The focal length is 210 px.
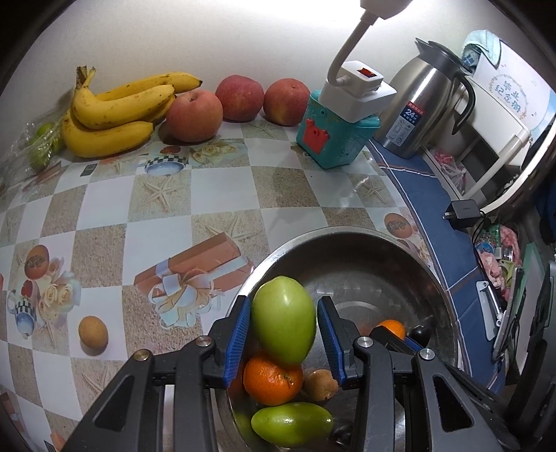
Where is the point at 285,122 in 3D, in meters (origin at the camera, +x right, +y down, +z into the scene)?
(0.006, -0.188, 0.290)

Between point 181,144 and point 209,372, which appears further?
point 181,144

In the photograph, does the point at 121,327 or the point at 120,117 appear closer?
the point at 121,327

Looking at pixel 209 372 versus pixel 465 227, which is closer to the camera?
pixel 209 372

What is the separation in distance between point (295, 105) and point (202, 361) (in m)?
0.323

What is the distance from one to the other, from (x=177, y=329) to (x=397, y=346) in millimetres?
160

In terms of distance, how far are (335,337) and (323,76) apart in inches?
17.00

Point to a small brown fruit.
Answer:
(93, 332)

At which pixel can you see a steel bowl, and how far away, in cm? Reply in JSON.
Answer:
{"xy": [399, 275], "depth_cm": 20.0}

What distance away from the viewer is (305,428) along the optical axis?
0.099 meters

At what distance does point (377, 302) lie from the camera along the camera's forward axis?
193mm

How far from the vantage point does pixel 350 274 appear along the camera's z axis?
0.646 ft

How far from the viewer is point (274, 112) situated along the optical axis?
0.278 m

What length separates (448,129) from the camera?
0.447 m

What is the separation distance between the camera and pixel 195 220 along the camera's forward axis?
18.5 centimetres

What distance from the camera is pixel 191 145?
230mm

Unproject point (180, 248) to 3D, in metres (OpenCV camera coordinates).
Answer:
(-0.087, 0.003, 0.170)

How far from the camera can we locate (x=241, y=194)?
21.1cm

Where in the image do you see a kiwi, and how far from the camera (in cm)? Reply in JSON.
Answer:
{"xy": [320, 384], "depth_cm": 12.6}

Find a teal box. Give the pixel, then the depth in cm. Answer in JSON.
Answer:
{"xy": [334, 143], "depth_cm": 23.1}

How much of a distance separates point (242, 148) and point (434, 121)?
38.3 cm

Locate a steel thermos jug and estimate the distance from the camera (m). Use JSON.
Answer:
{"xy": [427, 101], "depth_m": 0.263}

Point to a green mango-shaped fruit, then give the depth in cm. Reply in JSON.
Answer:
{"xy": [283, 320], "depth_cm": 10.1}
